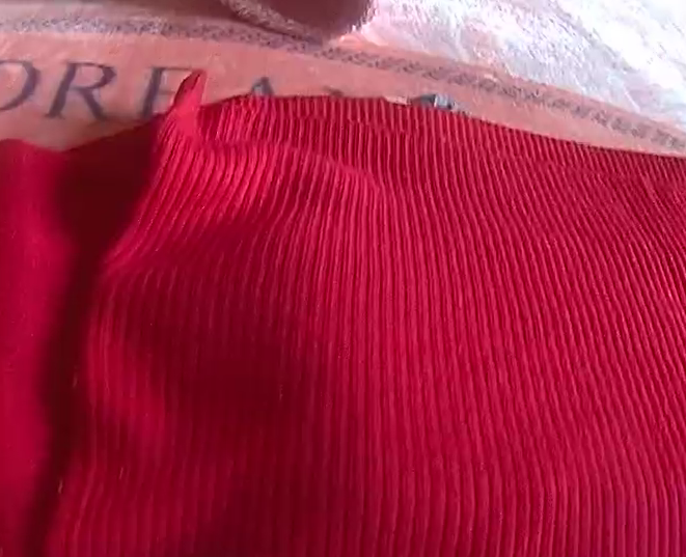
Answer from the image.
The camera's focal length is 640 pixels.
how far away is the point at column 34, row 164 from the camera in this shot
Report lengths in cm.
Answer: 19.5cm
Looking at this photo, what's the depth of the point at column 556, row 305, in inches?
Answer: 7.7in
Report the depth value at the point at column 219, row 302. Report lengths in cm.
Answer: 17.2cm
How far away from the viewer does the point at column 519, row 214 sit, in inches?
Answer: 9.0in
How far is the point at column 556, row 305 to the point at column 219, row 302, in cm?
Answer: 10.4cm
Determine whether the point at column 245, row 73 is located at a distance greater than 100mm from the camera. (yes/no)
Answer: yes
